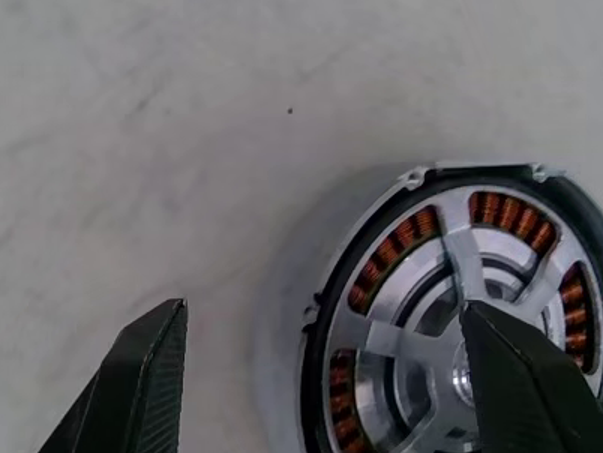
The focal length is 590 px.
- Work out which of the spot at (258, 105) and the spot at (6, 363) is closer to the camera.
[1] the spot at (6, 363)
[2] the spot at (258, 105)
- [1]
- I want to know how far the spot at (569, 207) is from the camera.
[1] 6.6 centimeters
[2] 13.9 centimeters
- [2]
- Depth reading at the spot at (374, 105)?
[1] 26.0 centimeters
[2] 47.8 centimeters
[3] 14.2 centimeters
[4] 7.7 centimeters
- [3]
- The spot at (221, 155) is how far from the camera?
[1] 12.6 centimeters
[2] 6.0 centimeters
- [1]
